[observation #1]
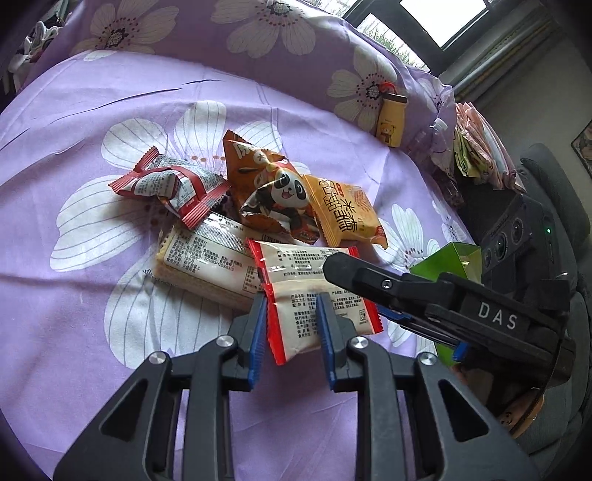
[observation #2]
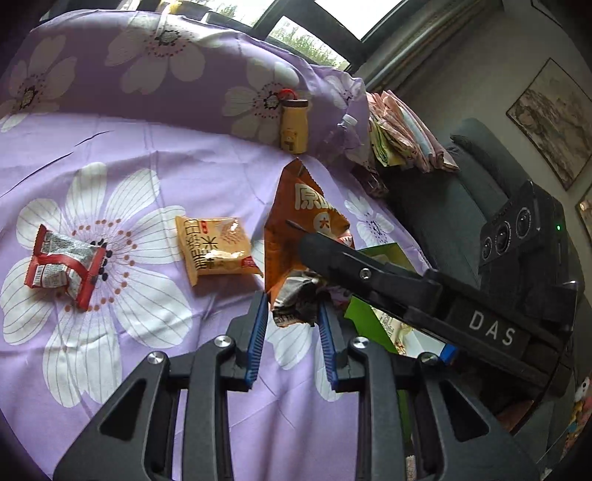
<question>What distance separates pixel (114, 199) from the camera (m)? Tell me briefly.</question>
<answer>Pixel (114, 199) is at a depth of 0.198 metres.</answer>
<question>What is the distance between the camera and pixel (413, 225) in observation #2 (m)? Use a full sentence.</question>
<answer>The photo places pixel (413, 225) in observation #2 at a depth of 0.782 metres.</answer>
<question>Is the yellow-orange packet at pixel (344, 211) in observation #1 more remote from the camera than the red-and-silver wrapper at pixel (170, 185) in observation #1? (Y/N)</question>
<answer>Y</answer>
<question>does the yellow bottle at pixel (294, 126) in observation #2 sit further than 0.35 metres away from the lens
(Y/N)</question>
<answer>Y</answer>
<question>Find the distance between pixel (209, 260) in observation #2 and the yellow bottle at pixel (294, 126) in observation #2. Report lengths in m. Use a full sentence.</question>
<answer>The distance separating pixel (209, 260) in observation #2 and the yellow bottle at pixel (294, 126) in observation #2 is roughly 0.429 metres.</answer>
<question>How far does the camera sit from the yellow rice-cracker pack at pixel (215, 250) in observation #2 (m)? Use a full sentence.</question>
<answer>The camera's distance to the yellow rice-cracker pack at pixel (215, 250) in observation #2 comes out to 0.217 metres.</answer>
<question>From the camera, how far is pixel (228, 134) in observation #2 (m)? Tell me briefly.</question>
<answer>Pixel (228, 134) in observation #2 is at a depth of 0.432 metres.</answer>
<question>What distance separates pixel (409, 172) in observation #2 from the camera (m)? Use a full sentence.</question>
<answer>Looking through the camera, pixel (409, 172) in observation #2 is about 0.841 metres away.</answer>
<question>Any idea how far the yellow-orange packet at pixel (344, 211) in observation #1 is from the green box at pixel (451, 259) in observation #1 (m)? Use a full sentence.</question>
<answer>The Euclidean distance from the yellow-orange packet at pixel (344, 211) in observation #1 to the green box at pixel (451, 259) in observation #1 measures 0.147 metres.</answer>
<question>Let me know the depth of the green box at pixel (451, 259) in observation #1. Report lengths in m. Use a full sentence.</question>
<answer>The green box at pixel (451, 259) in observation #1 sits 0.221 metres from the camera.</answer>
